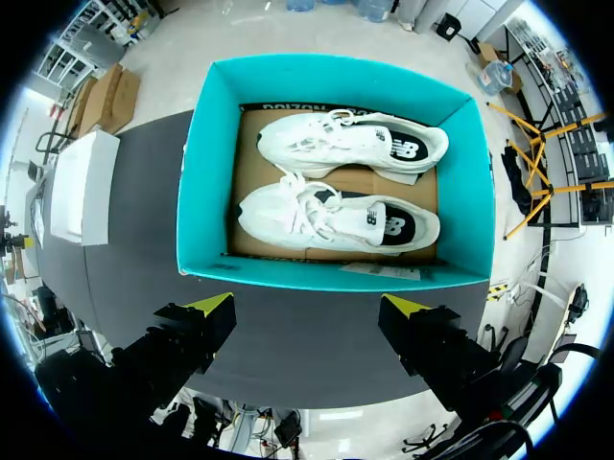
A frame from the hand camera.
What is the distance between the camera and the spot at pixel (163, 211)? 34.5 centimetres
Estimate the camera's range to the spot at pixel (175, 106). 109.5 centimetres
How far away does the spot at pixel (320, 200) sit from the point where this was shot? 26.4 centimetres
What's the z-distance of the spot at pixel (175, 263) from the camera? 34.6 centimetres
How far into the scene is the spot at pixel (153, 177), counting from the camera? 34.4 centimetres
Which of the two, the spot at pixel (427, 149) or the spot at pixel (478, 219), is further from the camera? The spot at pixel (427, 149)
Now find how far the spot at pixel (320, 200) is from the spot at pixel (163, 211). 32.9 centimetres
